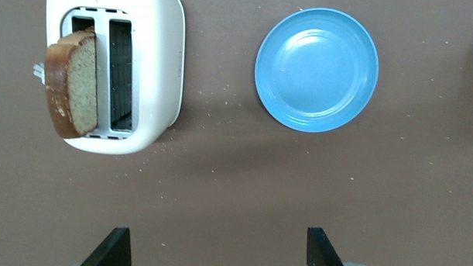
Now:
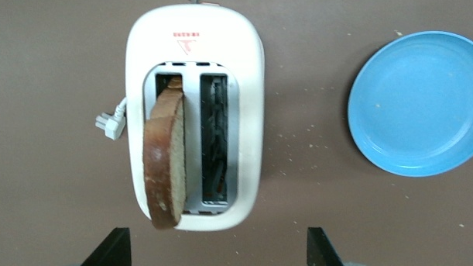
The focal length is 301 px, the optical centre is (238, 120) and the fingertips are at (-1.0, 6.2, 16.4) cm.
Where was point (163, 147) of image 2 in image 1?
[62, 64]
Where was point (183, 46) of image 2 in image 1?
out of view
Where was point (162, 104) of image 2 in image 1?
[71, 36]
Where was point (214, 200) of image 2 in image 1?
[122, 128]
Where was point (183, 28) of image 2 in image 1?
out of view
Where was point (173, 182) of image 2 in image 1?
[74, 97]
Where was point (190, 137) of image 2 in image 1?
[100, 72]
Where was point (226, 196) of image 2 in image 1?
[131, 124]
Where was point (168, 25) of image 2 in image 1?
out of view
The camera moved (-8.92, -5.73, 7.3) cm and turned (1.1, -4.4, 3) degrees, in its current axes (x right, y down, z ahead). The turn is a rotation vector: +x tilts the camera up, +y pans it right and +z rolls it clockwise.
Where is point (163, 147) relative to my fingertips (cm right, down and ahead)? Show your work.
In image 1: (62, 64)
Lens distortion: small
Without the rotation = (62, 64) rotated by (-1.1, 4.4, -3) degrees = (90, 80)
Shift in x = 90 - 163 = -73 px
Pixels from centre = 90 - 238 = -148 px
Depth = (focal length × move right - pixels from centre × move ahead) / shift = (301 × (-8.92) - (-148) × 7.3) / (-73) = (-2684.92 - (-1080.4)) / (-73) = -1604.52 / (-73) = 22.0 cm
Right of the camera = (x - centre x) × depth / focal length = (163 - 238) × 22.0 / 301 = -5.5 cm
Down from the camera = (y - centre y) × depth / focal length = (147 - 120) × 22.0 / 301 = 2.0 cm
From the fingertips = (right, down, depth) - fingertips = (-5.5, 2.0, 22.0) - (-1.0, 6.2, 16.4) = (-4.5, -4.2, 5.6) cm
Between the fingers? no
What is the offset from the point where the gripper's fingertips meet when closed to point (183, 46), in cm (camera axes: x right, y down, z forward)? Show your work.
In image 1: out of view, so can't triangulate
Depth by eye ≈ 26.2 cm
Right of the camera = (x - centre x) × depth / focal length = (183 - 238) × 26.2 / 301 = -4.8 cm
Down from the camera = (y - centre y) × depth / focal length = (46 - 120) × 26.2 / 301 = -6.4 cm
From the fingertips = (right, down, depth) - fingertips = (-4.8, -6.4, 26.2) - (-1.0, 6.2, 16.4) = (-3.8, -12.6, 9.8) cm
Between the fingers? no
